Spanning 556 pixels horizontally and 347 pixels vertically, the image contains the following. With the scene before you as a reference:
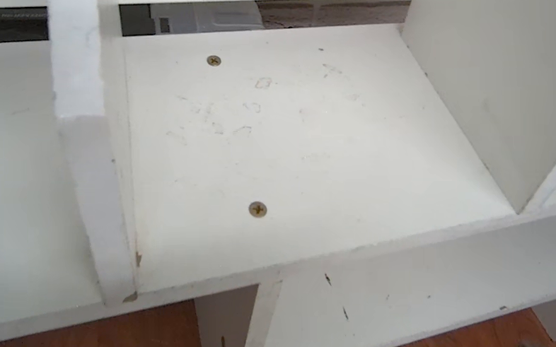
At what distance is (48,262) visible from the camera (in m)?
0.18

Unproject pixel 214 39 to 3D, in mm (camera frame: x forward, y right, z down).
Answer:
(273, -37, -75)

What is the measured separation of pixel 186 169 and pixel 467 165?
14.0cm

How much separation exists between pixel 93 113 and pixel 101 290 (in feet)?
0.25

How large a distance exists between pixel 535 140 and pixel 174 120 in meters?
0.17

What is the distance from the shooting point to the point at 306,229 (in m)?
0.21

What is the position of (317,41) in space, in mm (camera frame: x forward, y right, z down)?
(286, 25, -77)

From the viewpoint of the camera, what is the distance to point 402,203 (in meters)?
0.22

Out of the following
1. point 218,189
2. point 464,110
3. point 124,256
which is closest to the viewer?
point 124,256

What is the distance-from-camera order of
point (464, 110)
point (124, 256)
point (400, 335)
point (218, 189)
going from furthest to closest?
point (400, 335) → point (464, 110) → point (218, 189) → point (124, 256)

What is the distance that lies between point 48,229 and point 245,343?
10.8 cm

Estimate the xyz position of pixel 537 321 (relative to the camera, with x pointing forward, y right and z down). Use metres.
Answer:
(0.477, 0.250, 0.129)

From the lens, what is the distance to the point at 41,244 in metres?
0.19

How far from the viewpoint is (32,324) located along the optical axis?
174mm

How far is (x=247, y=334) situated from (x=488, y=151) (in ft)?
0.47

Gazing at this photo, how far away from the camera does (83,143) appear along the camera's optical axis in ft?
0.38

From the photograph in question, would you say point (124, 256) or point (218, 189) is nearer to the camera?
point (124, 256)

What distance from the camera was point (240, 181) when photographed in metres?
0.22

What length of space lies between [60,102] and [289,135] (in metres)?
0.14

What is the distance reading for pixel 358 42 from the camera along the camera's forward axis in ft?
0.96

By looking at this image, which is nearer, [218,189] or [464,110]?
[218,189]

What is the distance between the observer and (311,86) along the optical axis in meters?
0.26
